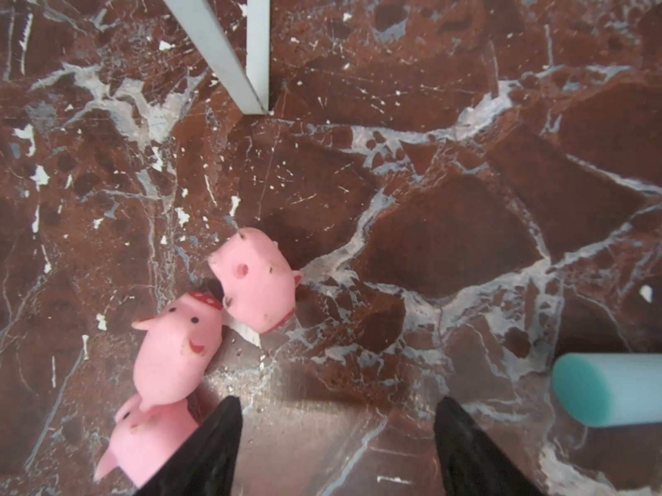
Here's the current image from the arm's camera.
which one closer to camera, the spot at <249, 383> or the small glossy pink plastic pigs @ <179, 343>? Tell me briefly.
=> The nearer one is the small glossy pink plastic pigs @ <179, 343>.
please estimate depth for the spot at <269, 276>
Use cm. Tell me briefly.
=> 11.8 cm.
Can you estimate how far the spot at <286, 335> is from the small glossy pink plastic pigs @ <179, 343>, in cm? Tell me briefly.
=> About 4.8 cm.
